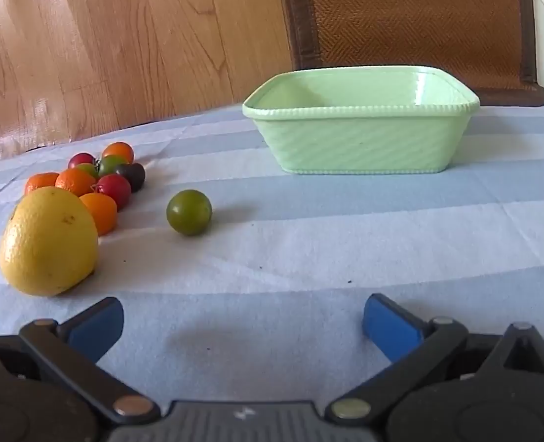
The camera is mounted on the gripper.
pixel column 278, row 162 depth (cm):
28
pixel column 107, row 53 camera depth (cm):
45
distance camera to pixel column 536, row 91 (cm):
40
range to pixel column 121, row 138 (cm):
46
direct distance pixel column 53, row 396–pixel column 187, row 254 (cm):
15
